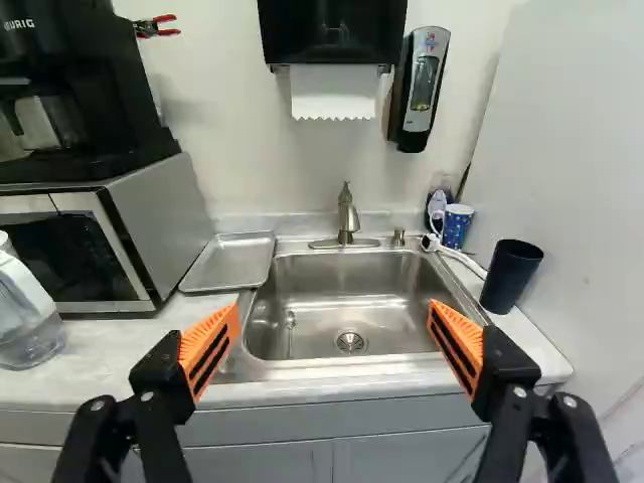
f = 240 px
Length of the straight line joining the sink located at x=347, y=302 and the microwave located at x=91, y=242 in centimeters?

71.2

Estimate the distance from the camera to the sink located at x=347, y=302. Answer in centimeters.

89.0

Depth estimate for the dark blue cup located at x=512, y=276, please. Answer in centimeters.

52.6

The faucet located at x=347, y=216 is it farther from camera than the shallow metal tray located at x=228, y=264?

no

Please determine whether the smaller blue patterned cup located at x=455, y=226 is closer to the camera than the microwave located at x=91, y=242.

no

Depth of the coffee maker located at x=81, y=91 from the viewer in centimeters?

46.0

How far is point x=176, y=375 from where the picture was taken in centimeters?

11.2

